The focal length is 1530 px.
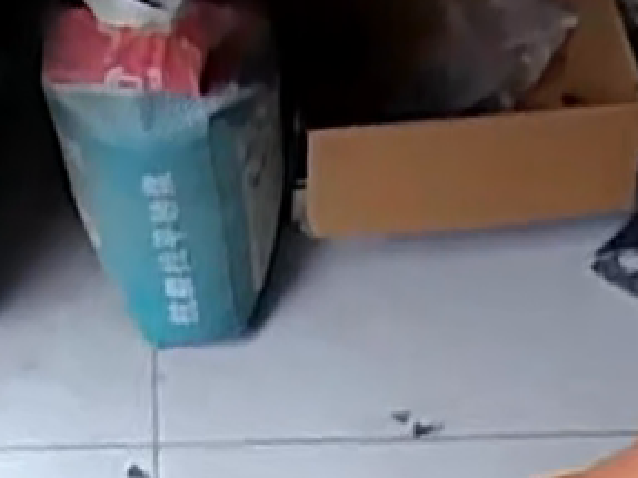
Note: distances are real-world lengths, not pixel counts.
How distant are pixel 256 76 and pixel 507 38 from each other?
435 mm

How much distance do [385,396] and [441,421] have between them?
0.061 meters

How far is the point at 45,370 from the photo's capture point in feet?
5.164

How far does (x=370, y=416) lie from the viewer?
5.140 ft

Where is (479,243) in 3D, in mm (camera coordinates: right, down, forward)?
(171, 4, 1654)

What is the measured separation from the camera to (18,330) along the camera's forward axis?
1589 millimetres

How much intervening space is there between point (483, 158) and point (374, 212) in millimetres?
125

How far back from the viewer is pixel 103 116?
4.602 feet

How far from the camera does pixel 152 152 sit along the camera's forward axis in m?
1.424

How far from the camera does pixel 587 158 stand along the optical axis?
161.4cm

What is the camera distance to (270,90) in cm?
146.5

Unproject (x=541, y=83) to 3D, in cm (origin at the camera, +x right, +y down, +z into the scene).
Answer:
(25.5, -17.9, 176.3)

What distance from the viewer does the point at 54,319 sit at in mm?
1598

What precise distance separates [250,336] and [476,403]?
24.0cm

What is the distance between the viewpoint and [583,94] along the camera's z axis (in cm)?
176.5

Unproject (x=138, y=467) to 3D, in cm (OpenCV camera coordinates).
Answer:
(-17.9, 22.7, 153.2)

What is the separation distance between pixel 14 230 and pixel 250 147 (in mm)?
307

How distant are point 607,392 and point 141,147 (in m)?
0.550
